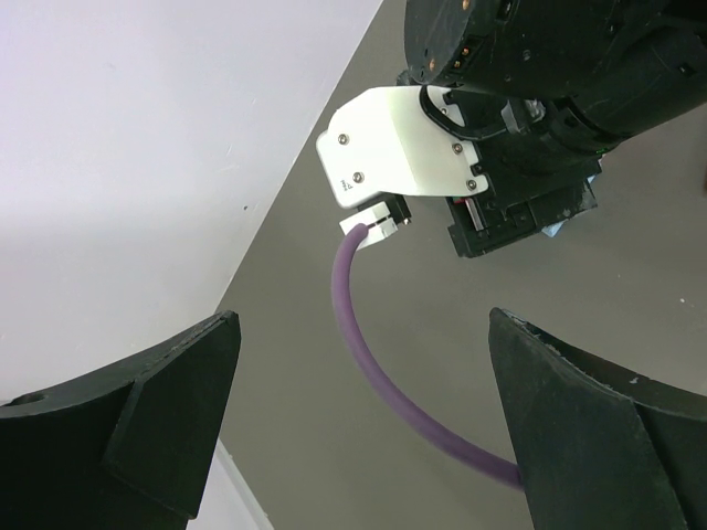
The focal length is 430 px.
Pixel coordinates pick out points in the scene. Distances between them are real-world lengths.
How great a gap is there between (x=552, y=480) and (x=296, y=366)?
465mm

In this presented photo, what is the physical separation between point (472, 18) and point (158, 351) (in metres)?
0.117

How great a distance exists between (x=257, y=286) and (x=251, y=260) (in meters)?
0.047

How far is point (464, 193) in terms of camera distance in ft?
0.701

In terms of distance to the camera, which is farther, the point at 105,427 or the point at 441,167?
the point at 441,167

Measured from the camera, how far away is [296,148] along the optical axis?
2.008ft

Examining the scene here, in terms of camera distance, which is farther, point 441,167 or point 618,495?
point 441,167

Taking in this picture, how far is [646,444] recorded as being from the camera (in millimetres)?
65

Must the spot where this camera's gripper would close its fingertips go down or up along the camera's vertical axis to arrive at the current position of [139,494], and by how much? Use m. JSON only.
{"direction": "down", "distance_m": 0.026}

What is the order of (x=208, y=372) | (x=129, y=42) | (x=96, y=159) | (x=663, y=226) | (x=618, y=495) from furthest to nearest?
1. (x=96, y=159)
2. (x=129, y=42)
3. (x=663, y=226)
4. (x=208, y=372)
5. (x=618, y=495)

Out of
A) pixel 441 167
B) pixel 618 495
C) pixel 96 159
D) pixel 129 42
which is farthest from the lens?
pixel 96 159

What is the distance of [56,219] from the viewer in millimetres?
462

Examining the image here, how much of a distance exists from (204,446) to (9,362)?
539mm

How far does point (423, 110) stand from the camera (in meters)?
0.206

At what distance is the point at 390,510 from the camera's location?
1.399 feet

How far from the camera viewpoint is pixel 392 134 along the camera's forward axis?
196 mm

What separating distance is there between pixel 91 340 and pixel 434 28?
0.593 metres

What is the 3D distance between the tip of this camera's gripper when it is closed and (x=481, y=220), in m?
0.109

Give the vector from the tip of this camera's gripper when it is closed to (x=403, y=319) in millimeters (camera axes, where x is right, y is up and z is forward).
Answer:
(47, -38, 311)

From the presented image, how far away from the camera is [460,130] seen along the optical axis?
8.28 inches

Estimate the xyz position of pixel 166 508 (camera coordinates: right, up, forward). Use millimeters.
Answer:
(-44, -55, 96)

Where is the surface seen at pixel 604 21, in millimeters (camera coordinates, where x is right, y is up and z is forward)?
(69, 68, 119)

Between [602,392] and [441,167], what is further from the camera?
[441,167]

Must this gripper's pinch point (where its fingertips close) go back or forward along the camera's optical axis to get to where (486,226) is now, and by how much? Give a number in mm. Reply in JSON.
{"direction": "forward", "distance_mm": 81}

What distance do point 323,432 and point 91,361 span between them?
0.333m

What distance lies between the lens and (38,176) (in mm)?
431

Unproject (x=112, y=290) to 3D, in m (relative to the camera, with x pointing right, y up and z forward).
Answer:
(-0.313, -0.032, 0.542)
